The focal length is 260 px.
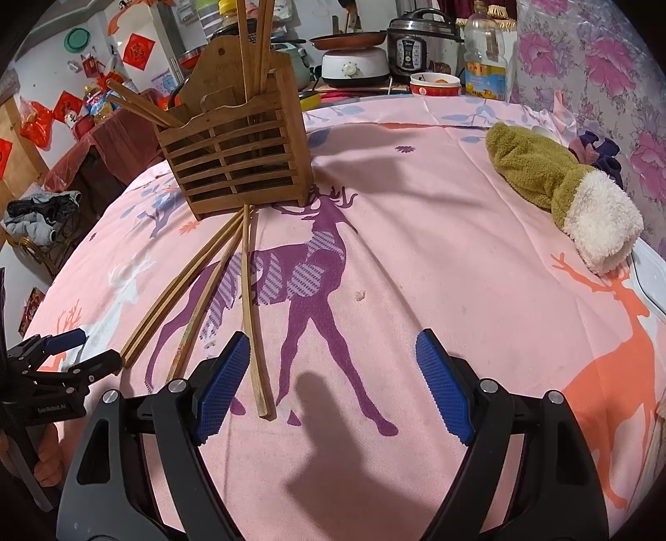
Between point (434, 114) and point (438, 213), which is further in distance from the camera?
point (434, 114)

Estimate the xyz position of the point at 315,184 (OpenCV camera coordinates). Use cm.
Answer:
(-2.0, -8.9, 27.0)

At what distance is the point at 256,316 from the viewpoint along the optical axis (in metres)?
0.168

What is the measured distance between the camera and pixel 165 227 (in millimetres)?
280

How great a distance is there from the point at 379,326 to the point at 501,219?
0.148m

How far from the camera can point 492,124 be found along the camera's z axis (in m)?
0.336

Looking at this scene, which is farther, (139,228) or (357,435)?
(139,228)

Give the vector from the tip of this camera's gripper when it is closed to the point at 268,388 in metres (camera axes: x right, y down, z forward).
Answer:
(-0.039, 0.034, 0.004)

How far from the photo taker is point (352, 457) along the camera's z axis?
101 mm

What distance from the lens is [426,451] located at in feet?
0.312

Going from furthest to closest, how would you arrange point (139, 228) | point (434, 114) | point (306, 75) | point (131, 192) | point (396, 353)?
1. point (306, 75)
2. point (131, 192)
3. point (434, 114)
4. point (139, 228)
5. point (396, 353)

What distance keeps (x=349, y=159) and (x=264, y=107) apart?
0.137m

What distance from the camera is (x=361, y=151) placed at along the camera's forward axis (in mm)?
307

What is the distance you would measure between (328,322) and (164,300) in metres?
0.154

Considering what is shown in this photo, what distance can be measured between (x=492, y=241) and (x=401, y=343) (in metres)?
0.114

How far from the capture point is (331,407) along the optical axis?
12.1 centimetres

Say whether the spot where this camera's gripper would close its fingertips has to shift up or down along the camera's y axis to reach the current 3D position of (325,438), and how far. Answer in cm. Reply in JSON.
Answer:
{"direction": "down", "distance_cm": 5.2}

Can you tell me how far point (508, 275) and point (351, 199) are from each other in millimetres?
152

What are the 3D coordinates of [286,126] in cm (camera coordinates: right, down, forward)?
(-4.1, -12.1, 19.5)

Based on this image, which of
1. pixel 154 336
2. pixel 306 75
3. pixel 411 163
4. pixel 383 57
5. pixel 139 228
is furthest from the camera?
pixel 306 75

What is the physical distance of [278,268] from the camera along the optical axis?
194 mm

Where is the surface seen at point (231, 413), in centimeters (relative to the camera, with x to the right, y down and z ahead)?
(-6.0, 8.7, 12.5)

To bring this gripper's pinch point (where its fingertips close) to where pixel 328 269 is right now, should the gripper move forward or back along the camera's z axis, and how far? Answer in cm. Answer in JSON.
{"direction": "forward", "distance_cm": 5.4}

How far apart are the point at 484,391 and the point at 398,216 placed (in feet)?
0.540

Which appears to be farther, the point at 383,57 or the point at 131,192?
the point at 383,57

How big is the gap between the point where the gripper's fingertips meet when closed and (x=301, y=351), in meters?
0.030

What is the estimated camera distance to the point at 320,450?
10.6 cm
